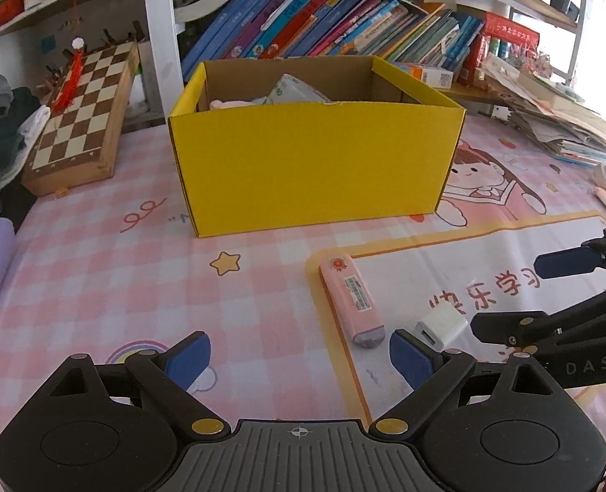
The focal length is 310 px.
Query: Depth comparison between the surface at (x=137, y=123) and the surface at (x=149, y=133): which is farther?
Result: The more distant is the surface at (x=137, y=123).
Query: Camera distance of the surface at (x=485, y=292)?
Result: The camera is 23.8 cm from the surface at (x=485, y=292).
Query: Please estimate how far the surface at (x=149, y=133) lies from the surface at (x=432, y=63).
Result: Close to 58.6 cm.
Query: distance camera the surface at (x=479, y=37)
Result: About 51.4 cm.
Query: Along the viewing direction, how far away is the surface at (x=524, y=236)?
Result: Estimated at 29.1 cm.
